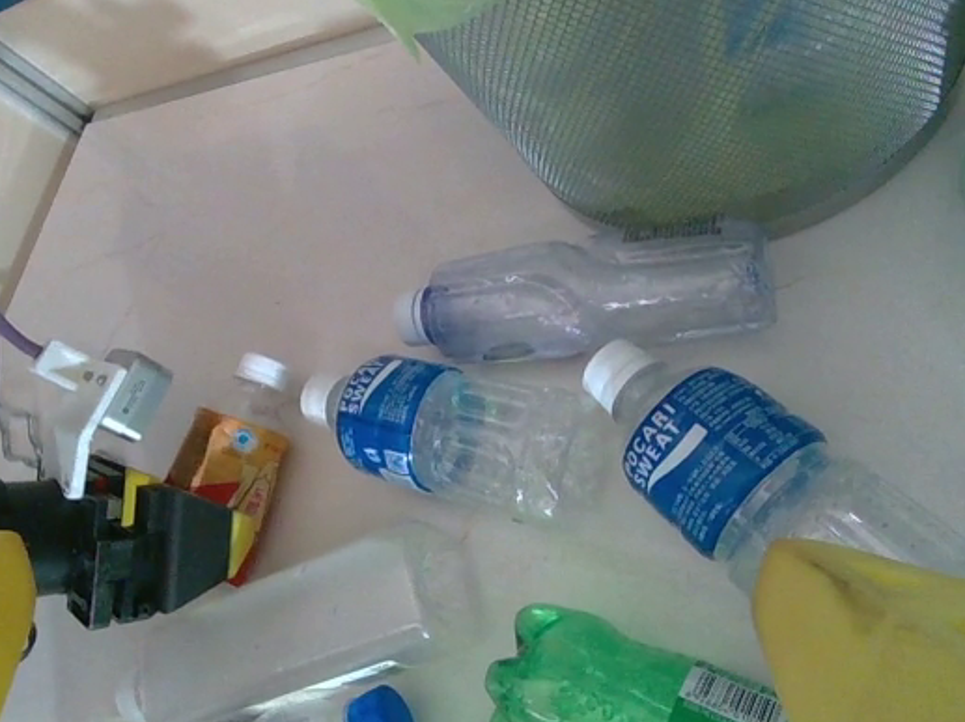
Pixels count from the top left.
Suppose you tipped the photo onto its side so its top edge faced right. Which of the blue-labelled bottle located at [525, 450] or the green bottle located at [587, 691] would sit nearer the right edge?
Options: the green bottle | the blue-labelled bottle

the blue-labelled bottle

If the gripper moved a little to the left in this view, would it get closer to the blue-labelled bottle located at [525, 450]?
Options: yes | no

no

